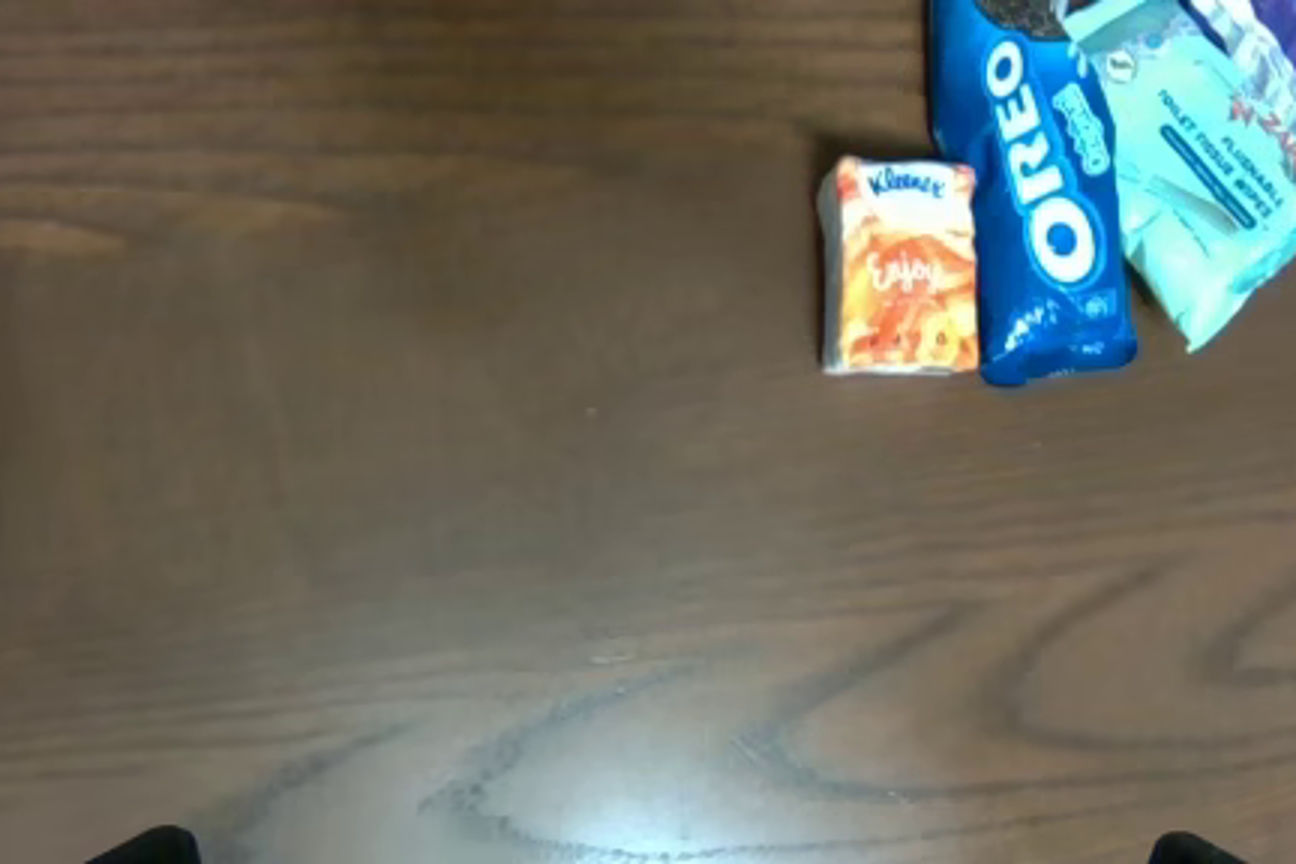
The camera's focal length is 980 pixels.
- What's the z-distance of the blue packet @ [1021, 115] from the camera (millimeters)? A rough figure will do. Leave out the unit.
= 340
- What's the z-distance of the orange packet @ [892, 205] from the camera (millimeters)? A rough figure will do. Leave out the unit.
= 334
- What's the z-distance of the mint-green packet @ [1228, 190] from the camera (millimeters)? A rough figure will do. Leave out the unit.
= 346
